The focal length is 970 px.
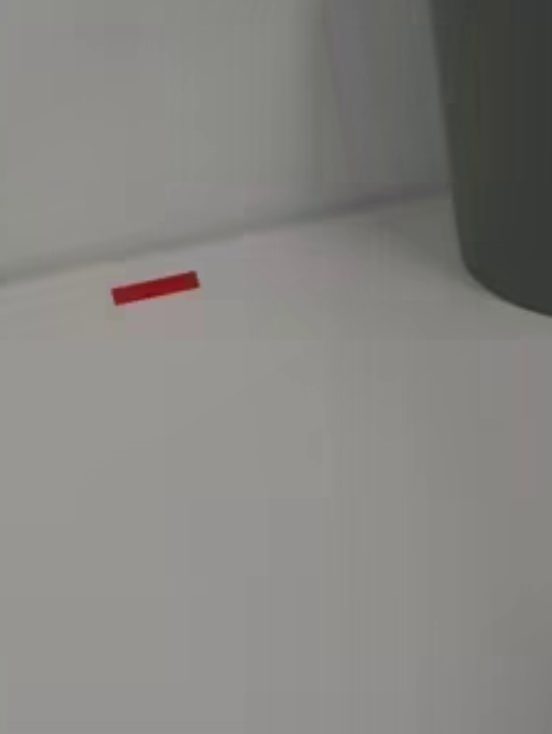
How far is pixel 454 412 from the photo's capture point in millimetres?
404

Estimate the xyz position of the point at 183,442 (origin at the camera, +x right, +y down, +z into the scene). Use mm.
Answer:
(-39, 31, 410)

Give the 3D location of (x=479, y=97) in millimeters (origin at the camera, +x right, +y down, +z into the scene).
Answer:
(87, -115, 409)

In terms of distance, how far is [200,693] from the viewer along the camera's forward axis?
30.5cm

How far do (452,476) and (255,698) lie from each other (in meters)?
0.118

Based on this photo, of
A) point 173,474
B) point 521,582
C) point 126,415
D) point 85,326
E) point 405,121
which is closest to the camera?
point 521,582

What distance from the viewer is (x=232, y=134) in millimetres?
518

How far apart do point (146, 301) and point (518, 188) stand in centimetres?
20.0

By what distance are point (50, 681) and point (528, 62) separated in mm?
289

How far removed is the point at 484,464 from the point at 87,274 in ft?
0.861

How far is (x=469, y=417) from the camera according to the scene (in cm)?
39.9

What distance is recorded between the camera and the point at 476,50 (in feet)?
1.298

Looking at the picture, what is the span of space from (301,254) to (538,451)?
0.199 m

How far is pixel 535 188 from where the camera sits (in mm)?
413

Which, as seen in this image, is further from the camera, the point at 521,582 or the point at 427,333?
the point at 427,333

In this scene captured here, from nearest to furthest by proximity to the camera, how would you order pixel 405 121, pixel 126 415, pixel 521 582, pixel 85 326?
pixel 521 582, pixel 126 415, pixel 85 326, pixel 405 121

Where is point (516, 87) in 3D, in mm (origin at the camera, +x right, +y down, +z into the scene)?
(97, -113, 388)

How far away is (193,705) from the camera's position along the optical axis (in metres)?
0.302

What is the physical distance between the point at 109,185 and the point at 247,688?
303 millimetres

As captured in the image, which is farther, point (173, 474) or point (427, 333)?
point (427, 333)

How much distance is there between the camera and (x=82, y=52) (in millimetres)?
474

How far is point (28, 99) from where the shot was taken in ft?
1.582
